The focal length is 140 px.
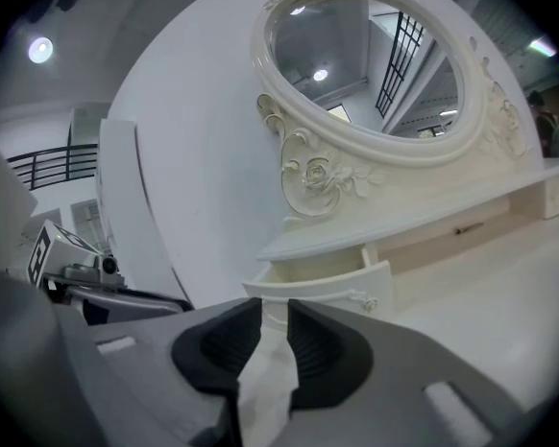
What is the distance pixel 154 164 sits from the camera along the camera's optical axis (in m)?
0.599

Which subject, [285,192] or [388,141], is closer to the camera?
[388,141]

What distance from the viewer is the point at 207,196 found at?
47.4 cm

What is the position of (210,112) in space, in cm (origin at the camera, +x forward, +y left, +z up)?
(38.8, 22.5, 37.2)

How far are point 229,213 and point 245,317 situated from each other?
1.329 ft

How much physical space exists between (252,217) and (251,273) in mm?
200

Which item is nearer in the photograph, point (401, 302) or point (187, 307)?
point (187, 307)

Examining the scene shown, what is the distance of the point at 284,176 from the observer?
30.7cm

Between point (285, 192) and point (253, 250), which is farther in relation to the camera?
point (253, 250)

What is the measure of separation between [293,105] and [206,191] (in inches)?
15.00

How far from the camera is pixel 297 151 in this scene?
28.9 cm

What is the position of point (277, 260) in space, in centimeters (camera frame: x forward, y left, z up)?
(22.5, 0.4, -5.9)

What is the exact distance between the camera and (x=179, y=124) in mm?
458

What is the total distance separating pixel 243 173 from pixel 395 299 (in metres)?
0.434

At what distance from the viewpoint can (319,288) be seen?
127 mm

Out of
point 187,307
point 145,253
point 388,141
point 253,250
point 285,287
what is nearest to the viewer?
point 187,307

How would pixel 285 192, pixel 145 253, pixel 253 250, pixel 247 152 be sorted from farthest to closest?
pixel 145 253 > pixel 253 250 > pixel 247 152 > pixel 285 192

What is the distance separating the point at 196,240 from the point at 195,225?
0.066 meters

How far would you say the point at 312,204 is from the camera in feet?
0.993

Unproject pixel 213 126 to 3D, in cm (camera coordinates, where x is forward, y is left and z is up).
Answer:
(39.6, 21.1, 31.9)

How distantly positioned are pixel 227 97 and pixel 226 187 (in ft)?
0.954

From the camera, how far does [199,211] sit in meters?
0.512

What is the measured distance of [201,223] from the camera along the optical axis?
0.524 metres
